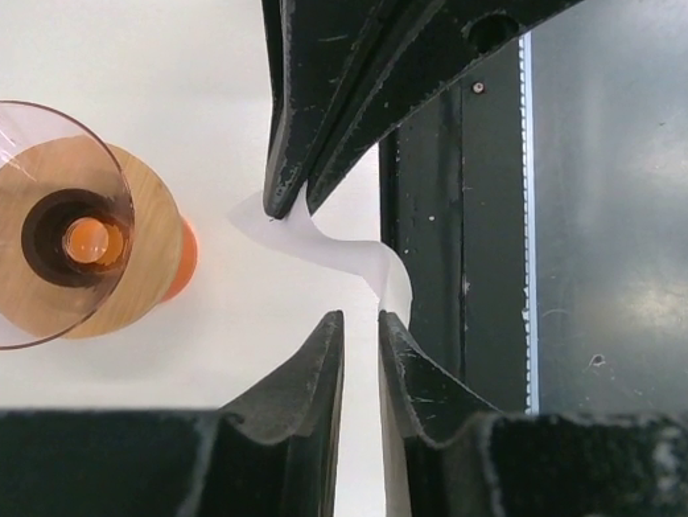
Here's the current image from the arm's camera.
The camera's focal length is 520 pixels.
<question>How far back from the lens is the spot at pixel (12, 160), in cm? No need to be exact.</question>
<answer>Roughly 30 cm</answer>
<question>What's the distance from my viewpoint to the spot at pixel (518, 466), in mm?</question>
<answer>Roughly 32 mm</answer>
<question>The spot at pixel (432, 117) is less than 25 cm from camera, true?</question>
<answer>No</answer>
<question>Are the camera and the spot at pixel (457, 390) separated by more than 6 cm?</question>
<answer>Yes</answer>
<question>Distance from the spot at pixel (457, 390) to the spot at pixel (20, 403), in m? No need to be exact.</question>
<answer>Roughly 0.46 m</answer>
